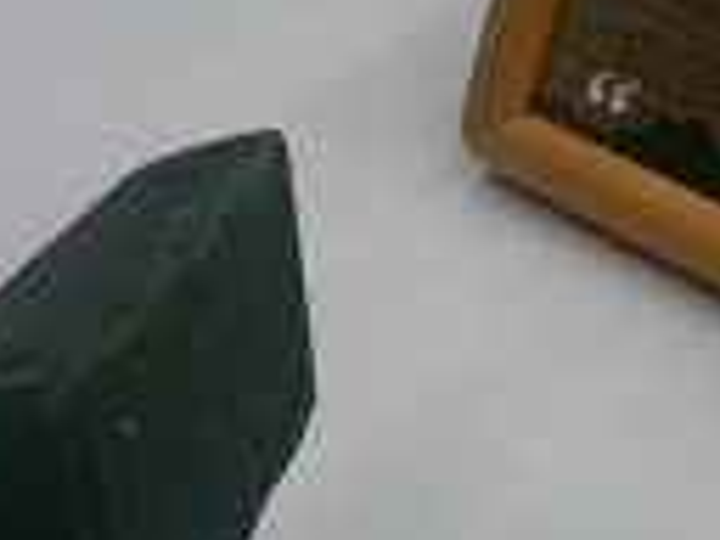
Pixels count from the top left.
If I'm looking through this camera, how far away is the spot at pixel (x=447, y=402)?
Roughly 216 mm
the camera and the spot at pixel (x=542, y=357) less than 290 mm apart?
Yes
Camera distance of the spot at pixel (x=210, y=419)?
Roughly 93 mm
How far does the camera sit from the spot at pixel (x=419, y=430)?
Roughly 212 mm
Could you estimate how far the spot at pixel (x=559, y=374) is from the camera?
Roughly 218 mm
